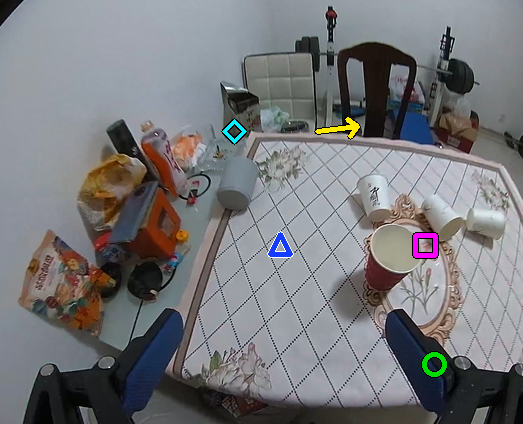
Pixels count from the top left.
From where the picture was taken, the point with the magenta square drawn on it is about 43 centimeters away.
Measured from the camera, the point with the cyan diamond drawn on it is 122 centimeters away.
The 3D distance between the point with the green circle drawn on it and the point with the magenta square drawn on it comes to 47 centimeters.
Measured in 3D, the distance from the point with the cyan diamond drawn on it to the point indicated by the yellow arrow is 114 centimeters.
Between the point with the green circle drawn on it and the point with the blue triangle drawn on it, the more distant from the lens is the point with the blue triangle drawn on it.
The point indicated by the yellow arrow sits 184 centimeters from the camera.
